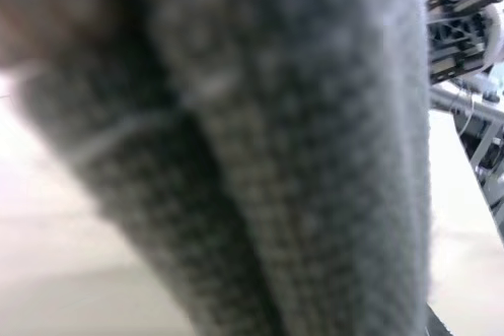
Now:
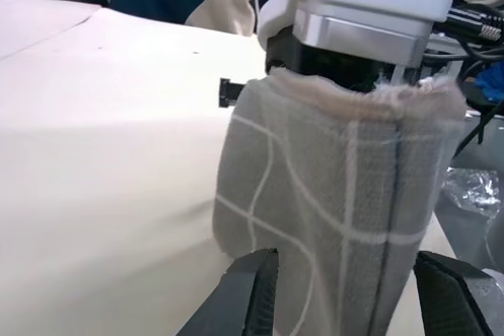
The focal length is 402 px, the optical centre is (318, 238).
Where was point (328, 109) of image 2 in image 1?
moved
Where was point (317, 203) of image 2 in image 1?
moved
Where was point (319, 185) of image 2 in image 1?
moved
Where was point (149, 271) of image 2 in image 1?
hidden
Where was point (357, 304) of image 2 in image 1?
moved
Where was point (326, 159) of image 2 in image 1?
moved
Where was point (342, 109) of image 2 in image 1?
moved
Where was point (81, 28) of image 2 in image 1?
hidden
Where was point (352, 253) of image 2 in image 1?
moved
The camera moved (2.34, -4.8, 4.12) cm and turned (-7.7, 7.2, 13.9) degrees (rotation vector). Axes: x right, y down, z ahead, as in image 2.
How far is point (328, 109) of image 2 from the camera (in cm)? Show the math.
In image 1: it moved, so can't triangulate
Estimated depth: about 7.3 cm
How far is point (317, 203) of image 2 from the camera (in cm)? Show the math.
In image 1: it moved, so can't triangulate
Estimated depth: about 8.2 cm
